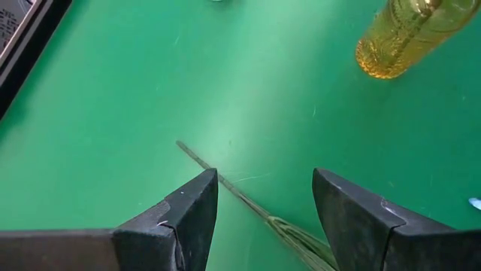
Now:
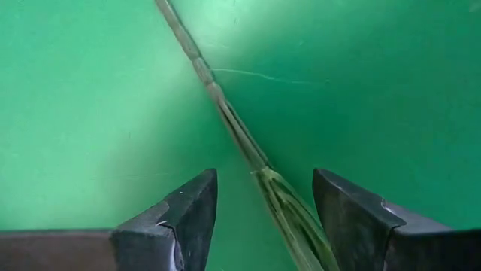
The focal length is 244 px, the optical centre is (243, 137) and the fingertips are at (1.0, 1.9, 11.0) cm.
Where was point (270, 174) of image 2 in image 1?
[273, 218]
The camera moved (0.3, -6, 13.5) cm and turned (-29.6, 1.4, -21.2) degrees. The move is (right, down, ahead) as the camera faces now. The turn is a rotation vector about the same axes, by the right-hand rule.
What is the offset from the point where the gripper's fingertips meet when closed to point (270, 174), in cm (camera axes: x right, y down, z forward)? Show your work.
In image 1: (273, 218)
Lens distortion: small
With the camera's turn undone = (273, 218) rotated by (29.6, -1.4, 21.2) degrees = (259, 95)
Disparity in y = 95 − 174 = -79 px
Pixels from centre = 95 − 137 = -42 px
Depth = (focal length × move down − pixels from centre × move ahead) ÷ disparity = (244 × (-6) − (-42) × 13.5) ÷ (-79) = (-1464 − (-567)) ÷ (-79) = -897 ÷ (-79) = 11.4 cm
Right of the camera = (x − centre x) × depth ÷ focal length = (270 − 243) × 11.4 ÷ 244 = 1.3 cm
Down from the camera = (y − centre y) × depth ÷ focal length = (174 − 137) × 11.4 ÷ 244 = 1.7 cm
Offset = (right, down, depth) − fingertips = (1.3, 1.7, 11.4) − (1.0, 1.9, 11.0) = (0.3, -0.2, 0.4) cm
Would the fingertips close on that exact spot? yes
